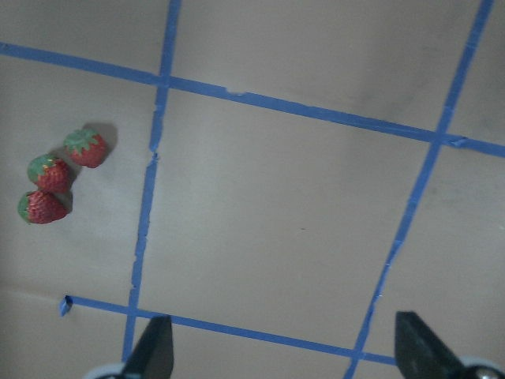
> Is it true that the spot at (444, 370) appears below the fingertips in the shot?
Yes
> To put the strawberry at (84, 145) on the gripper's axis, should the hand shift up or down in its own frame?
Up
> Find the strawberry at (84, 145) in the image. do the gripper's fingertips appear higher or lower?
Lower
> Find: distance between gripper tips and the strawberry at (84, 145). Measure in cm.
About 22.7 centimetres
